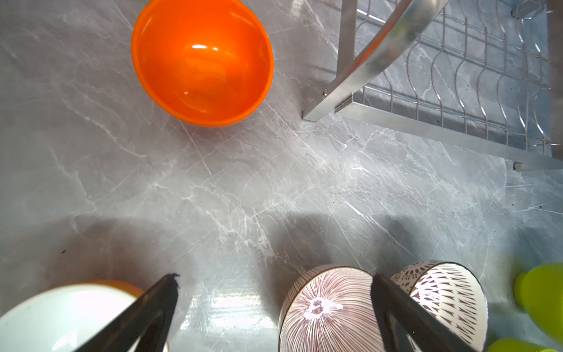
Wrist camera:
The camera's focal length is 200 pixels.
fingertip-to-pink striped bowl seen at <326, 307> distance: 15.9 centimetres
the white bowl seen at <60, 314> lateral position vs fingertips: left: 16.3 centimetres
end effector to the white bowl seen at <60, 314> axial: 2.5 centimetres
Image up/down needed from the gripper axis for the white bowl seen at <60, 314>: down
